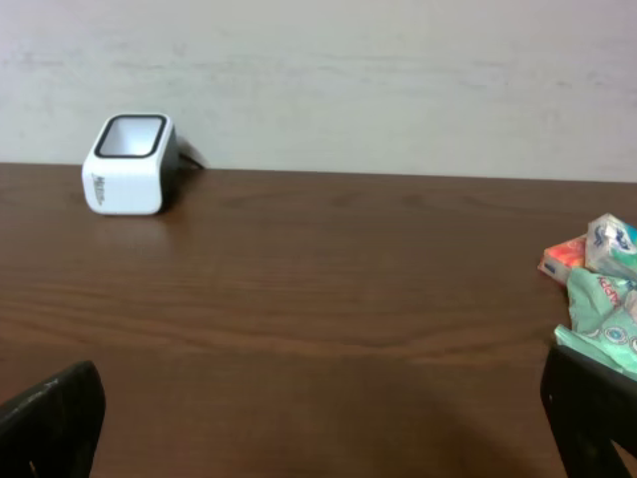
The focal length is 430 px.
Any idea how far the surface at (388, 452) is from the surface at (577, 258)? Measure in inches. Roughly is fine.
10 inches
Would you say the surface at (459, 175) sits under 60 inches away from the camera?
yes
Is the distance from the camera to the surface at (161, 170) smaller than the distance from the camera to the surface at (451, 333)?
no
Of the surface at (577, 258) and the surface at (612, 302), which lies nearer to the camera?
the surface at (612, 302)
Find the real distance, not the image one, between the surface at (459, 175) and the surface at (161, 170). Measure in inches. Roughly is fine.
15 inches
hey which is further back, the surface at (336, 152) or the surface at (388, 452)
the surface at (336, 152)
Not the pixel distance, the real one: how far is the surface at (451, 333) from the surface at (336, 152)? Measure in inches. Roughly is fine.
13 inches
